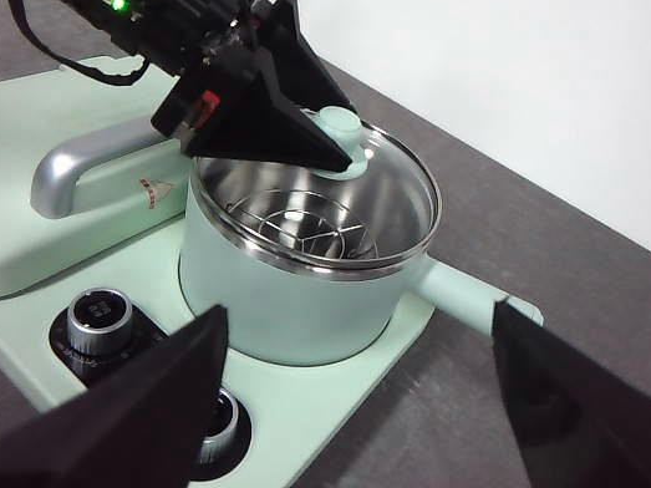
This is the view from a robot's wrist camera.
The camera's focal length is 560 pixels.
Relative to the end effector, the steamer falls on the left.
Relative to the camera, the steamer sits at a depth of 31cm.
